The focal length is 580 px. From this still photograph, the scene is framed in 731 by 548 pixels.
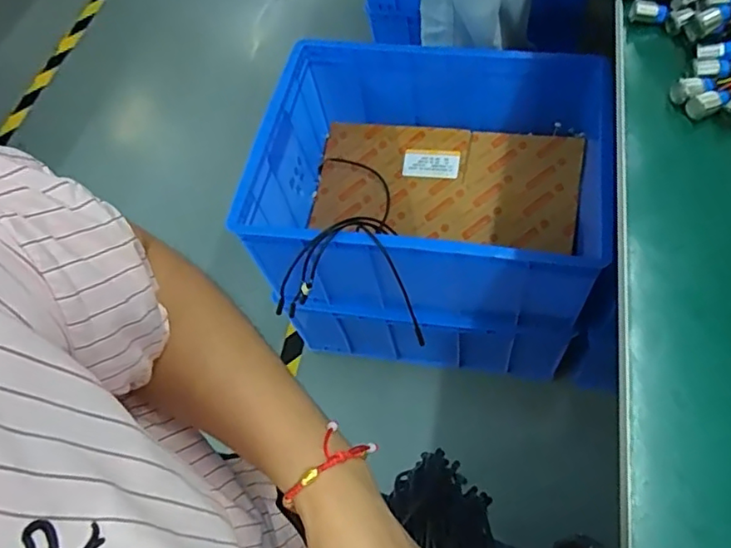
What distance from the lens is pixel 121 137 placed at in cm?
174.1

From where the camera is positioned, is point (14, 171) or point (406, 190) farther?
point (406, 190)

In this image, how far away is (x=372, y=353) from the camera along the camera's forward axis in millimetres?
1146

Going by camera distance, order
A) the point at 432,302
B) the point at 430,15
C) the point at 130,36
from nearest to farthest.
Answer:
the point at 432,302, the point at 430,15, the point at 130,36

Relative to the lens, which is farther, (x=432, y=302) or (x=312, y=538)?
(x=432, y=302)

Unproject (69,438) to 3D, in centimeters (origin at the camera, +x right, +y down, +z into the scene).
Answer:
(-10.2, 5.7, 21.1)

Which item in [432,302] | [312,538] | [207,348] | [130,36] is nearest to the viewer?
[312,538]

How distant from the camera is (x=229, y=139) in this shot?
5.796 ft

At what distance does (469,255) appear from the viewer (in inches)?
30.08

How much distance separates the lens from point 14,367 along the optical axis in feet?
0.668

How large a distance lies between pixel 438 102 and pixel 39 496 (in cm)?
94.6

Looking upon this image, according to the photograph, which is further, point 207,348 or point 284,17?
point 284,17

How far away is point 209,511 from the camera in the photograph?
0.887 feet

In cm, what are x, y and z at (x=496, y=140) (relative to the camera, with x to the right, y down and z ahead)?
(22.8, -22.9, 97.5)

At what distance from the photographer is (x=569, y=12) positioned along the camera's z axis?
1.271 meters

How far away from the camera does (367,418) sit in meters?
1.174

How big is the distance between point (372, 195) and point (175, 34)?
1139 mm

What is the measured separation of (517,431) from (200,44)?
1.456m

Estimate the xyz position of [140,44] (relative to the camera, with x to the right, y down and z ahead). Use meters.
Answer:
(-0.659, -0.677, 1.775)

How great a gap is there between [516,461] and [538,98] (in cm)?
66.4

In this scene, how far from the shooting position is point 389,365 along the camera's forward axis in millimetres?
1165

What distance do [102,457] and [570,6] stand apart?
4.480 ft

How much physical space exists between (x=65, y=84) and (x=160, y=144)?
293 mm
